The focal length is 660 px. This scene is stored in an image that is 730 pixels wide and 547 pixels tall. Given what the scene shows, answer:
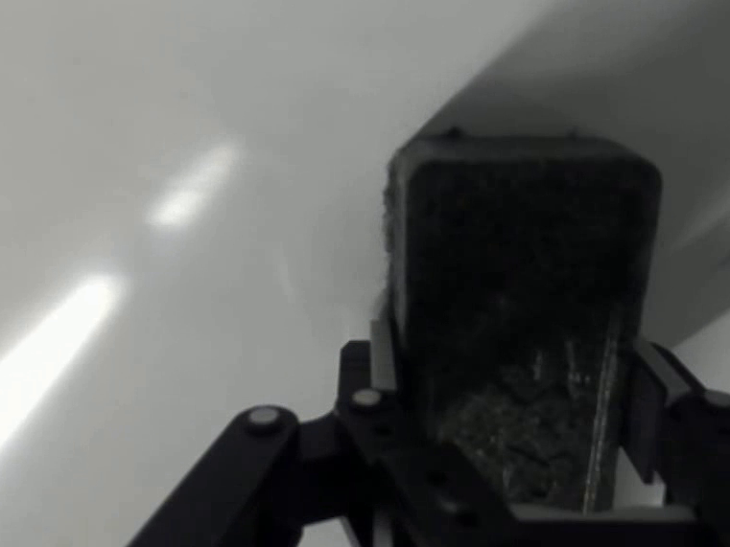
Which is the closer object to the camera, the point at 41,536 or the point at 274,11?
the point at 274,11

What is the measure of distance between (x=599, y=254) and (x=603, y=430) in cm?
4.0

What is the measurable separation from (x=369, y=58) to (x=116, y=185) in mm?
67

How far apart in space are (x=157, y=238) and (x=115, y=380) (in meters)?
0.043

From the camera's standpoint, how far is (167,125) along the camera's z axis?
0.152m

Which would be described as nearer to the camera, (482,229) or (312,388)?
(482,229)

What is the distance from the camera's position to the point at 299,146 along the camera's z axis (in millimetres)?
154

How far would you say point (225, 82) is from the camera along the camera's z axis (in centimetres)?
14.8

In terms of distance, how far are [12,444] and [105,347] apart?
4.3 cm

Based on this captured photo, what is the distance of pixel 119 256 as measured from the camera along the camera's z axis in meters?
0.164

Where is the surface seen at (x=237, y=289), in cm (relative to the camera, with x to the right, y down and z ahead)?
(-3.2, 0.4, 16.7)

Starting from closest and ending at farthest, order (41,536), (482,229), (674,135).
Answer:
(482,229) < (674,135) < (41,536)

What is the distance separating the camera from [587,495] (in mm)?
148

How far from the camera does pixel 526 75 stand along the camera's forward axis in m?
0.148

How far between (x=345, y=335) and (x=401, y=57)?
7.1 centimetres

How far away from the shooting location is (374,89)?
149 mm

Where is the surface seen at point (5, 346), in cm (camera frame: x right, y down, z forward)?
(-9.4, 1.9, 17.3)

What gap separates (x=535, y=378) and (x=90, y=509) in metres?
0.137

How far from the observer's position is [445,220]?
12.9 centimetres

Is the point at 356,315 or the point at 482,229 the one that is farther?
the point at 356,315

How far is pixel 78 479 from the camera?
0.189m

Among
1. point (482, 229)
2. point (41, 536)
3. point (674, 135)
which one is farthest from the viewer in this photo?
point (41, 536)

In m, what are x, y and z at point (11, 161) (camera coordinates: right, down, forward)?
(-0.083, -0.026, 0.154)
